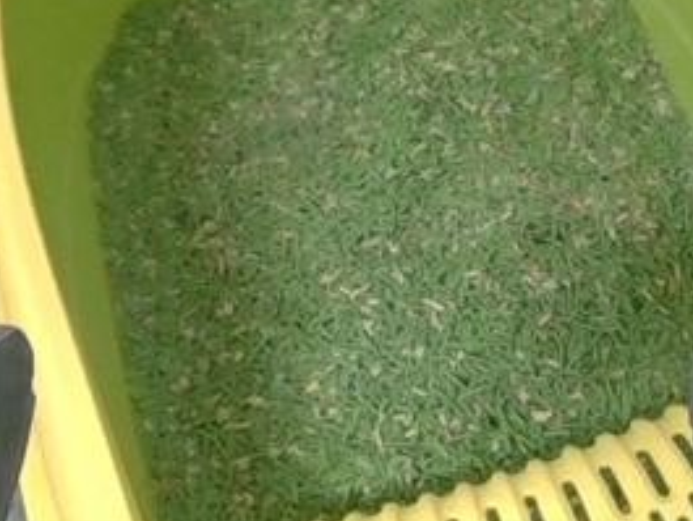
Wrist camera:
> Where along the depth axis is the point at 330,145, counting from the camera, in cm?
45.6 centimetres
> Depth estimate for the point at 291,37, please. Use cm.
48.8 centimetres
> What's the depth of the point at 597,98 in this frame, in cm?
45.6 centimetres
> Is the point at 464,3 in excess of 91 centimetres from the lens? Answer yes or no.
no
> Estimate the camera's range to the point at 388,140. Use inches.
17.8 inches
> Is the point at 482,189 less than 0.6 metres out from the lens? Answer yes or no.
yes
